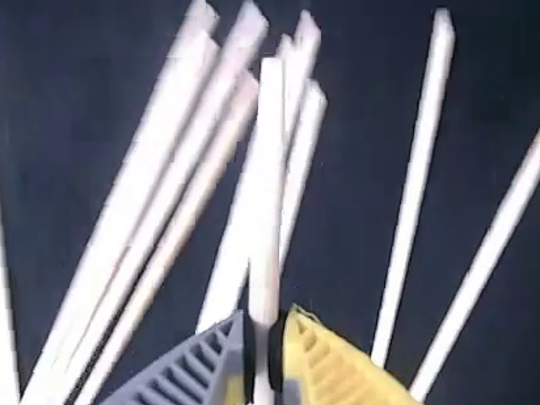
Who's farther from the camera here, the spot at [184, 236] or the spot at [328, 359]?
The spot at [184, 236].
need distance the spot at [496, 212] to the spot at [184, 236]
Around 11.8 centimetres.
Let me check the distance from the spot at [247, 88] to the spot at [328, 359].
Best guess: 12.7 centimetres.
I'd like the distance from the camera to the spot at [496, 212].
About 21.4 centimetres.
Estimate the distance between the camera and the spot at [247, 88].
Depth: 21.7 centimetres.
